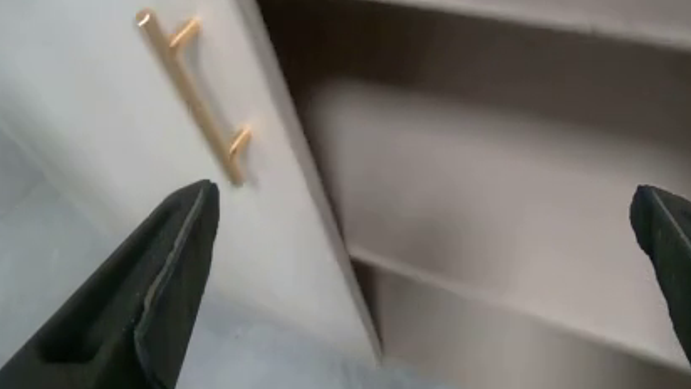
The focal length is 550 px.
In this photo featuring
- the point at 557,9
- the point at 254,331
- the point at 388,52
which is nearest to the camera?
the point at 557,9

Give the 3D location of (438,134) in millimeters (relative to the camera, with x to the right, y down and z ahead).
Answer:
(107, -68, 628)

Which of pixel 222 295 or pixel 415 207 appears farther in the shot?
pixel 222 295

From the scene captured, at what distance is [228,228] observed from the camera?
1.928 ft

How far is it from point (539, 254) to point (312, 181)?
23.5 cm

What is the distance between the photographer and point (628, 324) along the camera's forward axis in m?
0.46

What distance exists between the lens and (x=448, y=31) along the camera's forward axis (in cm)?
71.7

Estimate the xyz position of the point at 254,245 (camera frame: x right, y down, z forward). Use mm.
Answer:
(-96, 55, 591)

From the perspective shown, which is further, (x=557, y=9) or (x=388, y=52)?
(x=388, y=52)

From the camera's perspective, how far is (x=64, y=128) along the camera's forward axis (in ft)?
1.85

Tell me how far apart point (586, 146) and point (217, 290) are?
1.813 ft

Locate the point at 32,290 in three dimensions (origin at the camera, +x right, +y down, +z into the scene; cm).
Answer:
(-41.3, 12.9, 75.5)

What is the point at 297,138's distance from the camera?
1.310 ft

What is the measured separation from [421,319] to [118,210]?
428 mm

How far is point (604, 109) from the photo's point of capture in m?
0.61

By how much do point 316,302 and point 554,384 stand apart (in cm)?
32.8

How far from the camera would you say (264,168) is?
43.9 cm

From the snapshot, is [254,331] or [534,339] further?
[254,331]

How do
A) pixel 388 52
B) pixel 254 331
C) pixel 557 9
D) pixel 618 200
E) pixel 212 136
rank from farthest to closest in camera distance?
pixel 254 331 → pixel 388 52 → pixel 618 200 → pixel 212 136 → pixel 557 9

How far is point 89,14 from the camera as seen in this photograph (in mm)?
360

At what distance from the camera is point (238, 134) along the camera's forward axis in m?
0.40

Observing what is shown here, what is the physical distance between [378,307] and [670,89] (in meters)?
0.48

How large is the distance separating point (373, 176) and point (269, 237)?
0.437 feet
